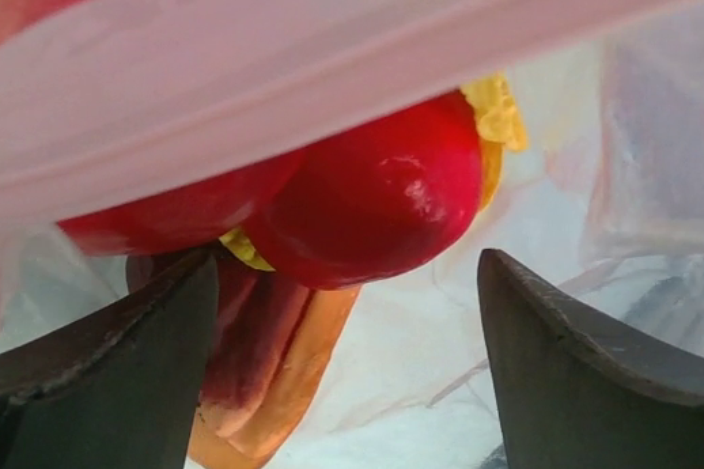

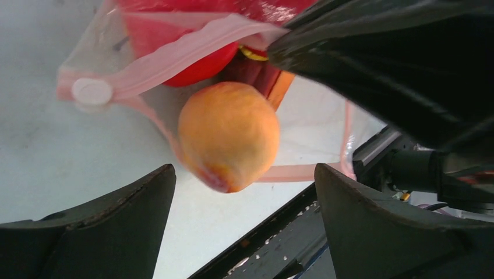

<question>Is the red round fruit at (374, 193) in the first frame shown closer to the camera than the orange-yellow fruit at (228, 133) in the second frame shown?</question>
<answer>yes</answer>
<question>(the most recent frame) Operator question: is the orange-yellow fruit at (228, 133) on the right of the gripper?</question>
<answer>no</answer>
